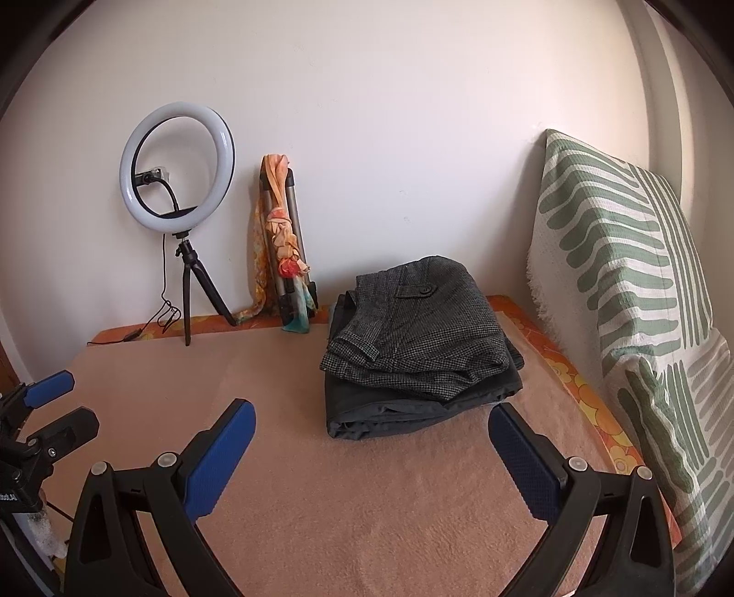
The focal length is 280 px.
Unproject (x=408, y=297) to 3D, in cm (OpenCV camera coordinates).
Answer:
(5.6, -3.0, 41.9)

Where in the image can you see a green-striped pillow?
[633,299]

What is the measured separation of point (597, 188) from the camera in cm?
37.6

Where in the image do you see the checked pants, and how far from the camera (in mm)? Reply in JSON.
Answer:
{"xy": [422, 335], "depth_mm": 323}

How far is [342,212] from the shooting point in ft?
1.70

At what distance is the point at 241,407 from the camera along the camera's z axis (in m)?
0.10

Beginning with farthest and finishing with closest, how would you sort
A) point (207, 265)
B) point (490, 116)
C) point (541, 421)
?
1. point (207, 265)
2. point (490, 116)
3. point (541, 421)

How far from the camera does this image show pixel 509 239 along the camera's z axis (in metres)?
0.56

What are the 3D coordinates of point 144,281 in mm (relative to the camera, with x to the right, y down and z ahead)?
(-563, -91, 533)

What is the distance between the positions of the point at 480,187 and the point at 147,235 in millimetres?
746

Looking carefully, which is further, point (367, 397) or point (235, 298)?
point (235, 298)

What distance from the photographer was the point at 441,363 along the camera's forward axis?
302 millimetres

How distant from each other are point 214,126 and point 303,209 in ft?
0.79

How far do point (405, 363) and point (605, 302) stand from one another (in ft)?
1.26

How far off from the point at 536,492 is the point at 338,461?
0.26m

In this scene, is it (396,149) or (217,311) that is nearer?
(396,149)

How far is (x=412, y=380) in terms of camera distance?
29.9 cm

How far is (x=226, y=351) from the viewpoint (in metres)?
0.47

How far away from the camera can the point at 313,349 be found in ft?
1.52
